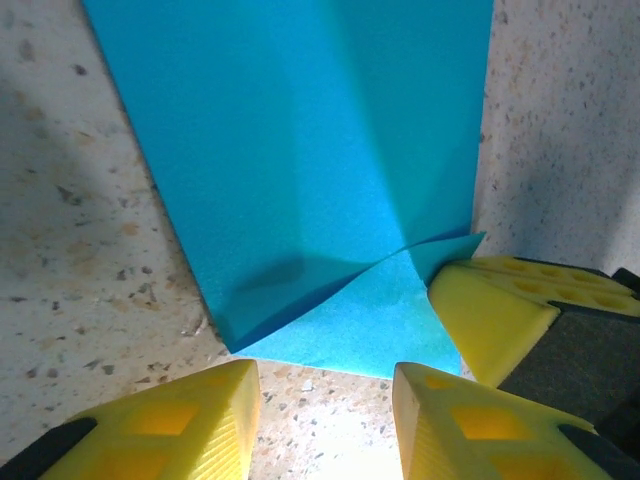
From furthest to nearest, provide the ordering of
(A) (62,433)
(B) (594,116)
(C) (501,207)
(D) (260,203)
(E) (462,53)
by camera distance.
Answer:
(B) (594,116), (C) (501,207), (E) (462,53), (D) (260,203), (A) (62,433)

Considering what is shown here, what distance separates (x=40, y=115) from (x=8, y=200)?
0.58 inches

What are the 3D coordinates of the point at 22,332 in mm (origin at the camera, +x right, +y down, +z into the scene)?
(-54, 17, 70)

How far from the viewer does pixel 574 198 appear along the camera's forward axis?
7.93 inches

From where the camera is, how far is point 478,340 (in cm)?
12.4

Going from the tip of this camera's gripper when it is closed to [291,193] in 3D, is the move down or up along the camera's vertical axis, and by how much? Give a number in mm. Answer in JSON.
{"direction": "up", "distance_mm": 45}

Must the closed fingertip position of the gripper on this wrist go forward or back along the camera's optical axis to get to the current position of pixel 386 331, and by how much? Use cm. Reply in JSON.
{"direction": "forward", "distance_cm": 4.3}

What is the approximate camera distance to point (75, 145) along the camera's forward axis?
66 millimetres

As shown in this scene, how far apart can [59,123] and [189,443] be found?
2.17 inches

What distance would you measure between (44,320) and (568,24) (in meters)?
0.187

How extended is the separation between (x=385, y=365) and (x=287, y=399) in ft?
0.138

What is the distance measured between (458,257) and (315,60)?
0.091 m

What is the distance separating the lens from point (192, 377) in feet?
0.261

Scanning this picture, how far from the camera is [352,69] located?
9.4 cm

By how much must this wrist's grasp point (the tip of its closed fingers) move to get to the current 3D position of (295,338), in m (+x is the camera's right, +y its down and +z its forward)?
(-0.008, -0.006, 0.018)

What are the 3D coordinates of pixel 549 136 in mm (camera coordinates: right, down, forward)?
(97, -44, 163)

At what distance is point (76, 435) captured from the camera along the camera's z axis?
0.060 metres

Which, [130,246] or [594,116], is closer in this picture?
[130,246]

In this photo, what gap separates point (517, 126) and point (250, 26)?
0.112 m

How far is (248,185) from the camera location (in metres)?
0.088

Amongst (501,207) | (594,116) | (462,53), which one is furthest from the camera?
(594,116)

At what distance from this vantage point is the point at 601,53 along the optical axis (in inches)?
6.55

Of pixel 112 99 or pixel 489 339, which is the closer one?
pixel 112 99

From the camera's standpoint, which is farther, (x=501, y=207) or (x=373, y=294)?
(x=501, y=207)

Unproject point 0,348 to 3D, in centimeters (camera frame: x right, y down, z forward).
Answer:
(-5.7, 1.9, 6.9)

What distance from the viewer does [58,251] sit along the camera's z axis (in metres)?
0.069

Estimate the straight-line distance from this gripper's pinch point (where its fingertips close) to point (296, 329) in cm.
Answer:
2.1
